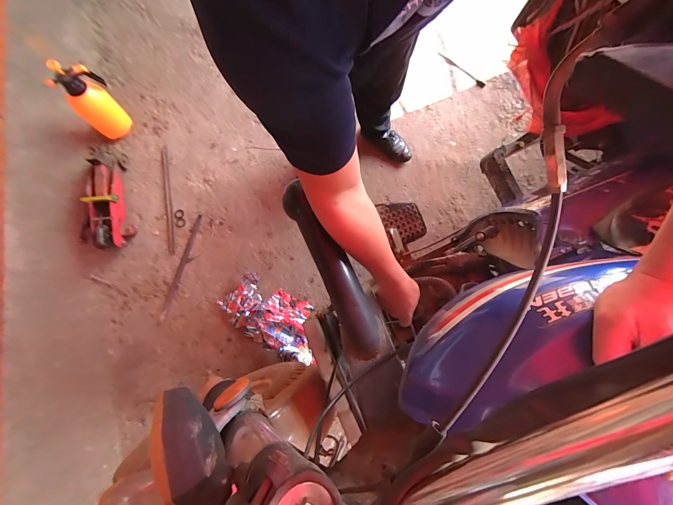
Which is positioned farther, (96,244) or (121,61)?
(121,61)

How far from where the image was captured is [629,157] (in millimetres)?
674

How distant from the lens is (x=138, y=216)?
1187 mm

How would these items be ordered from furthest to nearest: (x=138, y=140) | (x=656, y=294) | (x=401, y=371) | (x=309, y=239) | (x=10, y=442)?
(x=138, y=140)
(x=10, y=442)
(x=309, y=239)
(x=401, y=371)
(x=656, y=294)

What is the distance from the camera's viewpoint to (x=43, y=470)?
38.64 inches

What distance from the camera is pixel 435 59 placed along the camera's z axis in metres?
1.44

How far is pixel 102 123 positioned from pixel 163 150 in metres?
0.27

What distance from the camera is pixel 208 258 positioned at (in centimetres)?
122.4

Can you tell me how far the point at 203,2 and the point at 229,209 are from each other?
3.618 feet

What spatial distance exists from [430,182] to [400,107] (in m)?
0.40

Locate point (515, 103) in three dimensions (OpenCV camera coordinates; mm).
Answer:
(893, -746, 1443)

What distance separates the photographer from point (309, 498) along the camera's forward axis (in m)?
0.20

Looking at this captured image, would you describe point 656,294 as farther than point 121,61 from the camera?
No

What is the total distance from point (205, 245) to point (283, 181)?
0.44 m

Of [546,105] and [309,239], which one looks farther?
[309,239]

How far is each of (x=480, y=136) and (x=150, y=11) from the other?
178.1 cm

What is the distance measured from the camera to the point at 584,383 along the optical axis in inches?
4.56

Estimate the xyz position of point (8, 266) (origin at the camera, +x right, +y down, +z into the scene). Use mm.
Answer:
(-1211, 52, 1067)

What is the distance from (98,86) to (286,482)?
1523 millimetres

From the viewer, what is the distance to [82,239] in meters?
1.10

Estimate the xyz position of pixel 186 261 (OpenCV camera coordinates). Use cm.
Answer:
(-62.4, 3.6, 119.6)

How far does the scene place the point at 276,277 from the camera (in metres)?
1.23

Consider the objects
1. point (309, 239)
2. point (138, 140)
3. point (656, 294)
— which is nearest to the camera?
point (656, 294)
